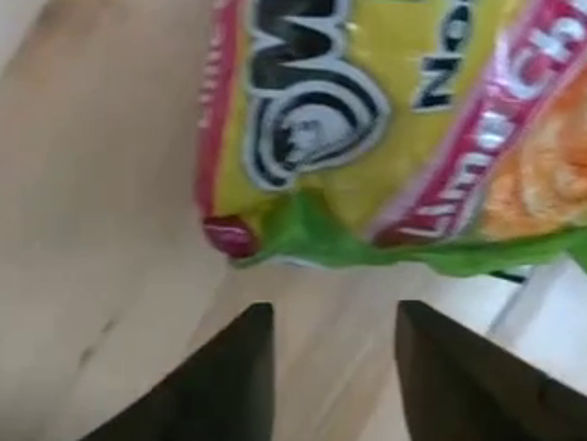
1. Let me know the depth of the spot at pixel <576, 332>. Roughly is fine. Don't use digits.
eighteen centimetres
2. Estimate the distance between the camera and the spot at pixel <160, 225>. Roughly is fine. Don't use digits.
thirteen centimetres
3. How far is the spot at pixel <576, 332> away from the spot at pixel <128, 147>? Roughly is fine. Don't use digits.
fourteen centimetres
4. the depth at the spot at pixel <112, 106>? Roughly is fine. Don't use digits.
twelve centimetres
